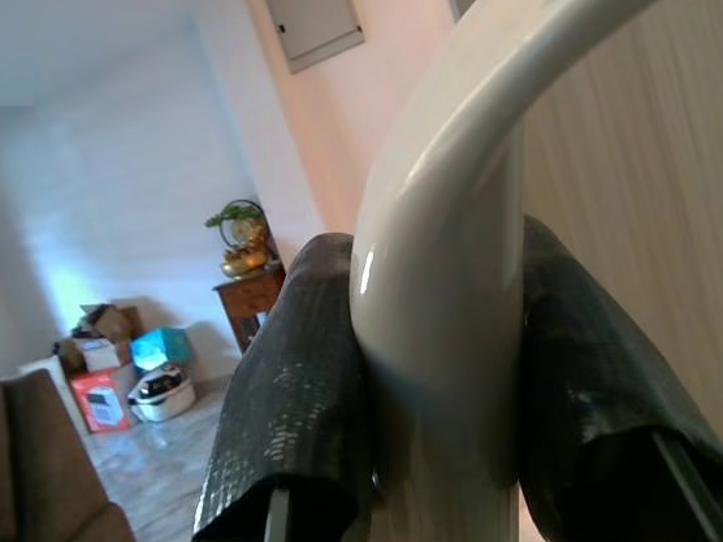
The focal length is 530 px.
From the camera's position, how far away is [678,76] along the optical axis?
2.124ft

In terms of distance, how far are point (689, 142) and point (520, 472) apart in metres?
0.743

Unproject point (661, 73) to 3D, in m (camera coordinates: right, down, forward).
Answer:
(0.379, -0.250, 0.652)

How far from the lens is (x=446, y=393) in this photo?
0.063 m

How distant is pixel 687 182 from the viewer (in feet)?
2.229

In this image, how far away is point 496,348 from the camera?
62mm

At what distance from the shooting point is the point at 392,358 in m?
0.063

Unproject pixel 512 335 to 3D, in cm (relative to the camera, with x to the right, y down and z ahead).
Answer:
(1.8, 0.8, 6.3)

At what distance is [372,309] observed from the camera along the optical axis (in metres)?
0.062

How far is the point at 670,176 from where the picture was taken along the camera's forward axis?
68.5 centimetres

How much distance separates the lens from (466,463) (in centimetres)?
6.9

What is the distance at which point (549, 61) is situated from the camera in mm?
87

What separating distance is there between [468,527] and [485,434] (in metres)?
0.016

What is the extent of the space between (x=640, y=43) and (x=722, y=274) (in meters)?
0.324

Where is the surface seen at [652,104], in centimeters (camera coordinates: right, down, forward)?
(37.6, -21.5, 66.7)
